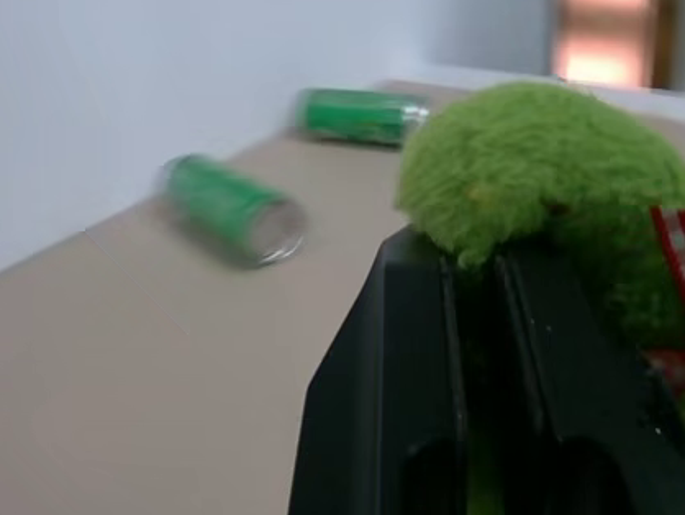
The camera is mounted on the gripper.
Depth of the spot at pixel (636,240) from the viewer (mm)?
Around 81 millimeters.
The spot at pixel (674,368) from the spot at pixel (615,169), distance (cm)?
Around 3 centimeters.
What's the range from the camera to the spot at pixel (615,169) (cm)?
Around 8 centimeters.
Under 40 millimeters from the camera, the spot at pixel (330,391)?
No.
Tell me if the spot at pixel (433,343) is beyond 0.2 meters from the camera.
No.
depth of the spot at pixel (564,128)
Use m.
Around 0.08 meters.
